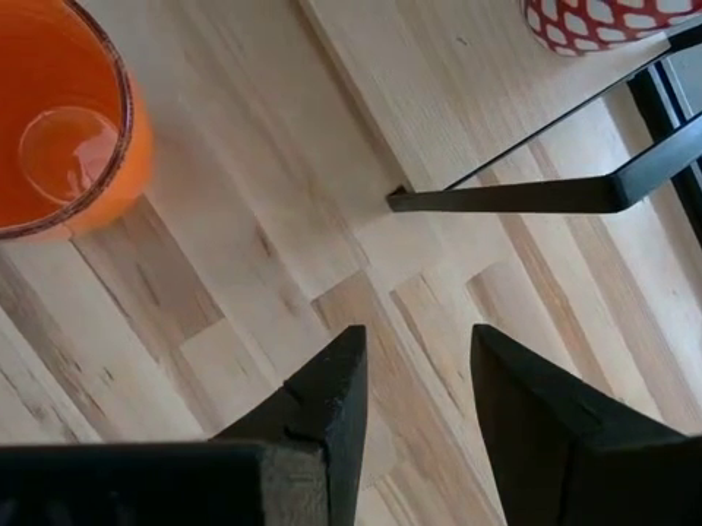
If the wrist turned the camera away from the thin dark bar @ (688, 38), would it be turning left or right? left
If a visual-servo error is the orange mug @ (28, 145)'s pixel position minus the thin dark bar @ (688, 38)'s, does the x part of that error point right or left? left
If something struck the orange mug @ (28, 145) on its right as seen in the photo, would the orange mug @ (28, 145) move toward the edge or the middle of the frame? the edge
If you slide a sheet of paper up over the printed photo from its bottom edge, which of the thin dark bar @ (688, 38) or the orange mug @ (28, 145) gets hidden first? the orange mug
